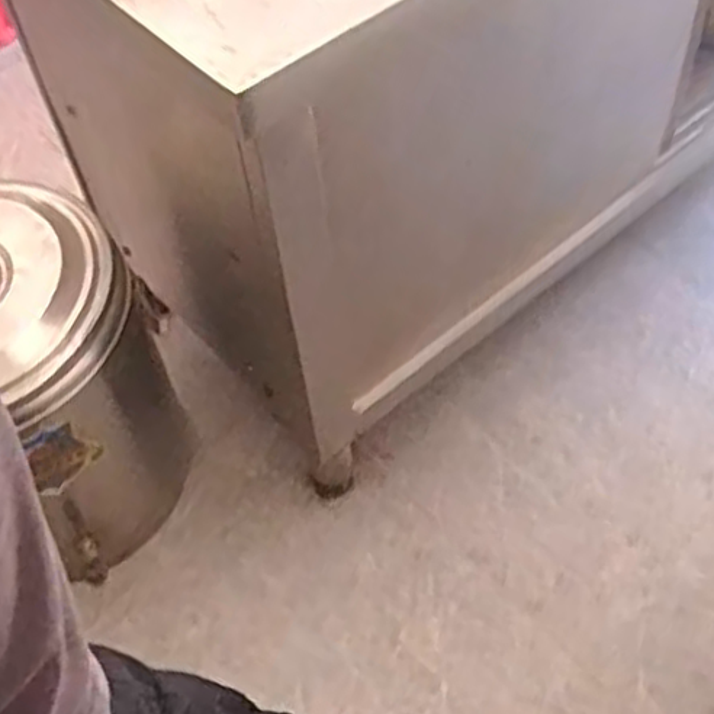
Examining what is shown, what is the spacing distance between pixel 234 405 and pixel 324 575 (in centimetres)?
33.3

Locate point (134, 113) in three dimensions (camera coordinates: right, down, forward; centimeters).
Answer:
(-24.8, -27.1, 104.3)

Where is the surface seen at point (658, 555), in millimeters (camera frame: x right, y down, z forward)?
(412, 269, 1323)

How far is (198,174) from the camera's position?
0.99 meters

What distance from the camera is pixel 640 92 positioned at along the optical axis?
127.4cm

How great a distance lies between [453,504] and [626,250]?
53.7 centimetres

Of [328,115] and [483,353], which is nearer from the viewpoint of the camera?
[328,115]

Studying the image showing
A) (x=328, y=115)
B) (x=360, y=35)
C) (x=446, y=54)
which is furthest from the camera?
(x=446, y=54)

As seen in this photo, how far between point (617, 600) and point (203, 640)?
53.6 cm

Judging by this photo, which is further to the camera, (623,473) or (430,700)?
(623,473)

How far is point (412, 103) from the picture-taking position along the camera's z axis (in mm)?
936

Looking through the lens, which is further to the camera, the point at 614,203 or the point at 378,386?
the point at 614,203

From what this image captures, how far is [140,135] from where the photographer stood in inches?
42.29

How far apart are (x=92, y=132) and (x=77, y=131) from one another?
46mm

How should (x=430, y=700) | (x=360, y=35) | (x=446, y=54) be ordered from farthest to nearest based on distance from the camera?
(x=430, y=700)
(x=446, y=54)
(x=360, y=35)

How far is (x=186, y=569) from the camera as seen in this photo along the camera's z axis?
4.295 ft

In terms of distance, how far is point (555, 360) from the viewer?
4.792 ft

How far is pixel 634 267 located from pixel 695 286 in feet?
0.33

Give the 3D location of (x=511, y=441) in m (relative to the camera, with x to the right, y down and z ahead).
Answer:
(0.222, 0.120, 1.375)

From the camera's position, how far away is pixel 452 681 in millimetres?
1226

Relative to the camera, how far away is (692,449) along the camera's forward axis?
1385mm

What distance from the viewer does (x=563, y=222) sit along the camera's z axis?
1429mm

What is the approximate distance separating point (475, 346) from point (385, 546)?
0.33 meters
